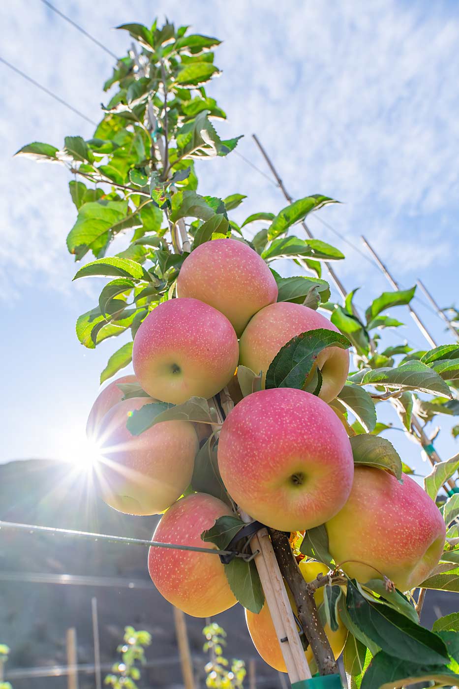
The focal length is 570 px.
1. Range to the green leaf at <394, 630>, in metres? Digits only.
0.380
